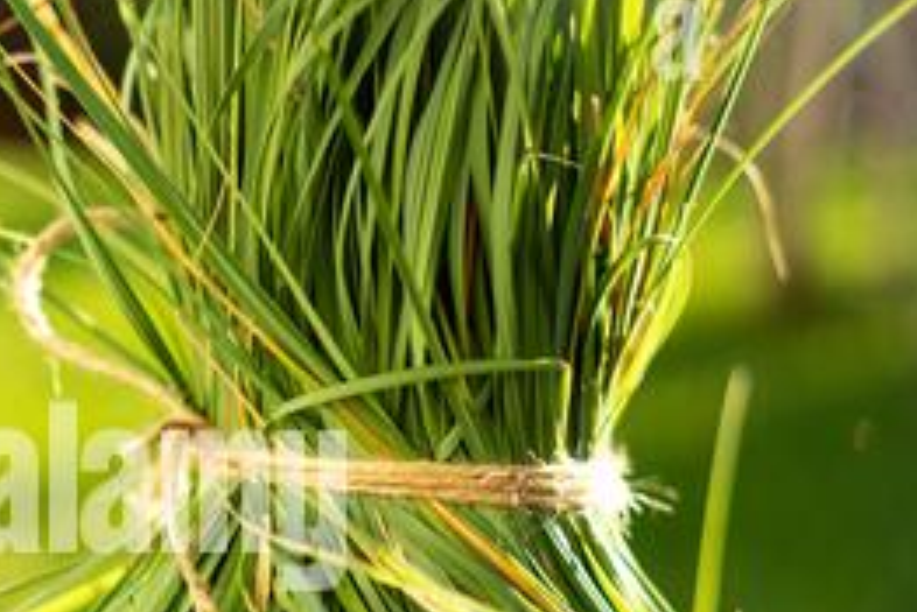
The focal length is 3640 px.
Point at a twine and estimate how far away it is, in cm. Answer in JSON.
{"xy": [306, 473], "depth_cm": 83.5}
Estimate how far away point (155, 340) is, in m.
0.89
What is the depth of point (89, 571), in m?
0.91
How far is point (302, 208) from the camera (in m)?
0.84
